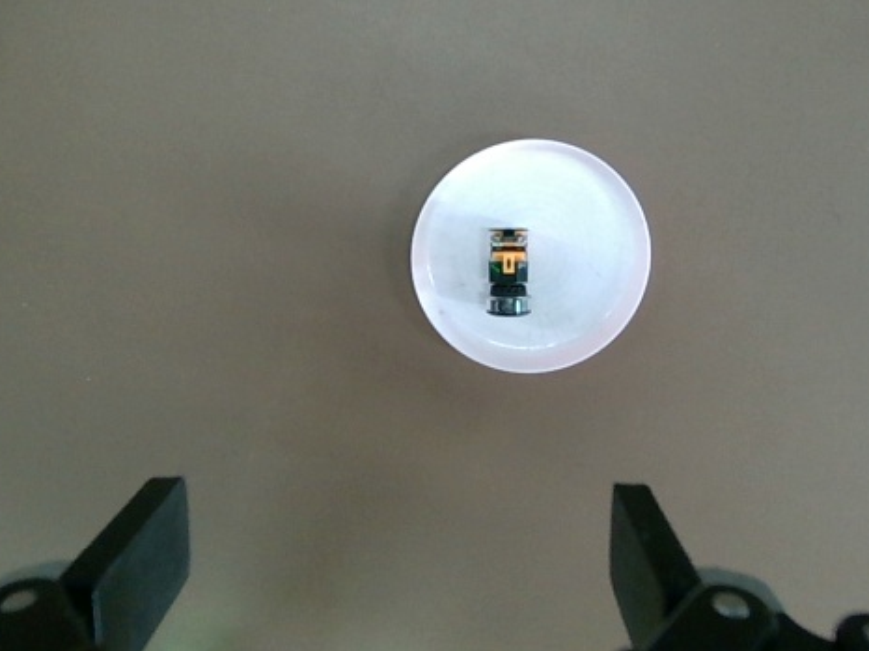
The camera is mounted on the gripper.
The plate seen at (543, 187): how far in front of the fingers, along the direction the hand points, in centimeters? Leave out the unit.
40.6
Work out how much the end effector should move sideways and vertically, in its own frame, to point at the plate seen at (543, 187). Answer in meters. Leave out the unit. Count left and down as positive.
[-0.084, -0.052]
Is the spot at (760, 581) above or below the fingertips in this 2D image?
below
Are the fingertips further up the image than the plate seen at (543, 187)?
no
